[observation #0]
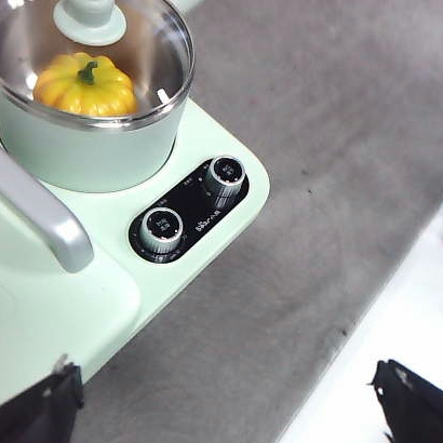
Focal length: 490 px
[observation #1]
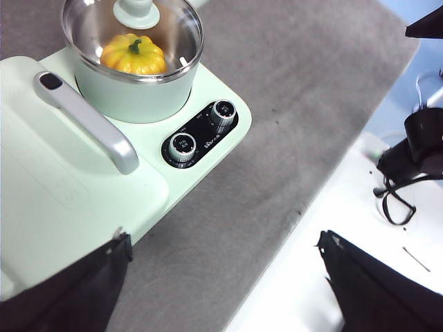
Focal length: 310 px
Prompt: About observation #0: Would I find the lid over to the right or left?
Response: left

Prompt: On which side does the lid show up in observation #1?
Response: left

